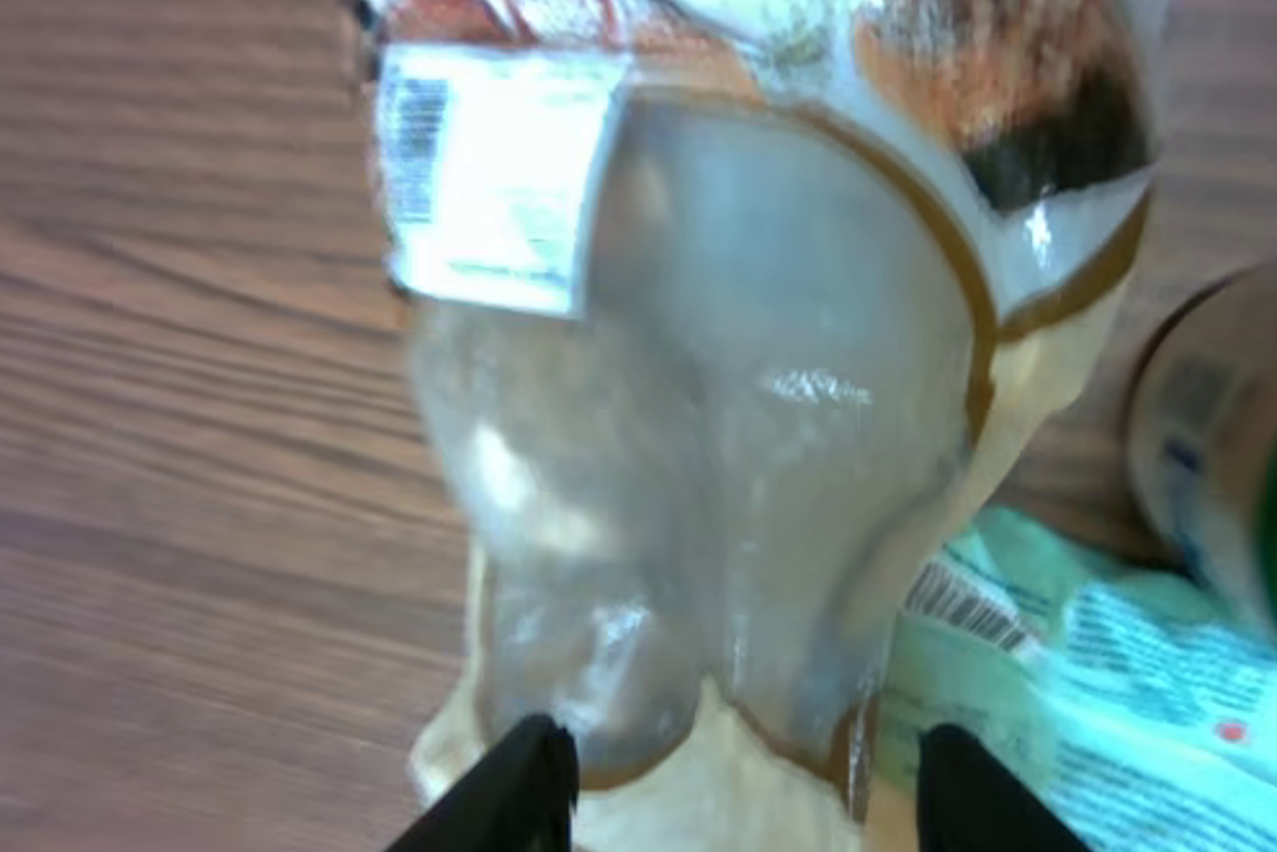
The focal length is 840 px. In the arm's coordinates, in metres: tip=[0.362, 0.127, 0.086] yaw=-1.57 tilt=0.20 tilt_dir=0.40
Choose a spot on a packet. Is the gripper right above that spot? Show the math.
Packet: at (763, 214)
Spot straight below the gripper: (799, 511)
Error right in the picture ≈ -0.003 m
Error up in the picture ≈ 0.062 m
Picture right, in the arm's axes = (cos(yaw), sin(yaw)) = (cos(-1.57), sin(-1.57)) = (0.001, -1.000)
Picture up, in the arm's axes = (-sin(yaw), cos(yaw)) = (1.000, 0.001)
Move = error right × picture right + error up × picture up = -0.003 × (0.001, -1.000) + 0.062 × (1.000, 0.001) = (0.062, 0.003) m
Target = tip + move = (0.362, 0.127) + (0.062, 0.003) = (0.424, 0.130) m
Distance to move = √(0.062² + 0.003²) = 0.062 m
Lined up (within 0.02 m)? 0.062 ≥ 0.02, so no
